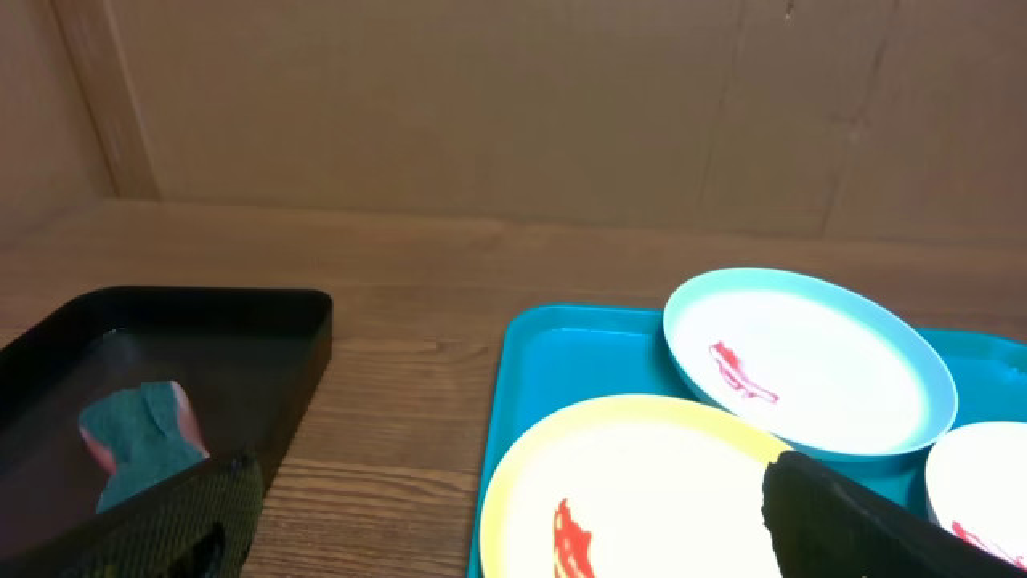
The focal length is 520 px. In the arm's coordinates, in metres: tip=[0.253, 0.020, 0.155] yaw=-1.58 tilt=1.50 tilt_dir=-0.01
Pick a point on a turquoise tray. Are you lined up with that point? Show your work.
Turquoise tray: pixel (586, 352)
Going straight down, the gripper lands: below the picture
Error right in the picture ≈ 0.063 m
Error up in the picture ≈ 0.255 m
Picture right, in the arm's axes = (cos(yaw), sin(yaw)) = (cos(-1.58), sin(-1.58)) = (-0.009, -1.000)
Picture up, in the arm's axes = (-sin(yaw), cos(yaw)) = (1.000, -0.009)
Move = error right × picture right + error up × picture up = 0.063 × (-0.009, -1.000) + 0.255 × (1.000, -0.009) = (0.254, -0.065) m
Goal = tip + move = (0.253, 0.020) + (0.254, -0.065) = (0.507, -0.045) m
Distance to move = √(0.254² + (-0.065)²) = 0.262 m
Lined up (within 0.02 m)? 0.262 ≥ 0.02, so no
